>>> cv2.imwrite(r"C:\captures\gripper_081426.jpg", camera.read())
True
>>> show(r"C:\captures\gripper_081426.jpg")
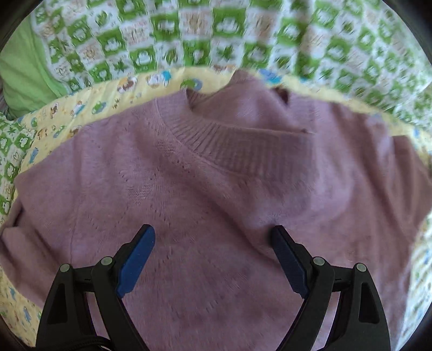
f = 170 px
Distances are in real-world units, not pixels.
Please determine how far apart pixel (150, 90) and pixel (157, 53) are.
roughly 6.4 cm

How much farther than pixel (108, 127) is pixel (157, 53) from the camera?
Around 2.8 cm, I think.

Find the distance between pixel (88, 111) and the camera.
Estimated at 17.2 cm.

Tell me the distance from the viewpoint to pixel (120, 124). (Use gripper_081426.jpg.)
The camera is 13.9 cm from pixel (120, 124).

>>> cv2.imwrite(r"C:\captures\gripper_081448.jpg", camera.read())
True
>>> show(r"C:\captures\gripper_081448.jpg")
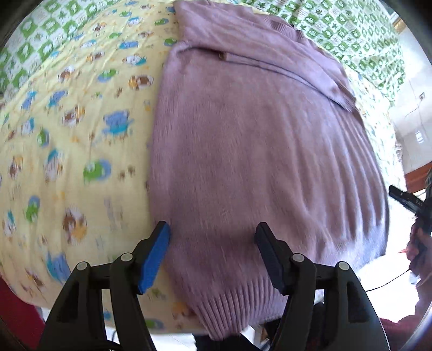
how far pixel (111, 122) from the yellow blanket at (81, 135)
It's about 3.8 cm.

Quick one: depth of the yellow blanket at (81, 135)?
Looks like 13.3 cm.

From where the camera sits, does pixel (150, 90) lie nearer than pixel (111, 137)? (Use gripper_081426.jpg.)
No

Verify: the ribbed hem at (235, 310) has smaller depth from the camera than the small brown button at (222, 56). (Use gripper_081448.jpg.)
Yes

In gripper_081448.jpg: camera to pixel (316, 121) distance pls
It's about 22.3 cm away.

